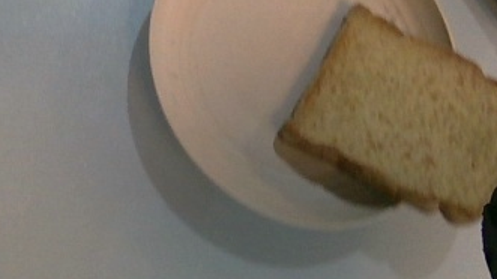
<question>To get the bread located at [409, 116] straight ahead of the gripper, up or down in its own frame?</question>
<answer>down</answer>
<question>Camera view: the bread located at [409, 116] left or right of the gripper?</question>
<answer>right</answer>
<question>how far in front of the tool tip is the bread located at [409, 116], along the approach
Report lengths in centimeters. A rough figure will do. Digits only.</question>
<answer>23</answer>
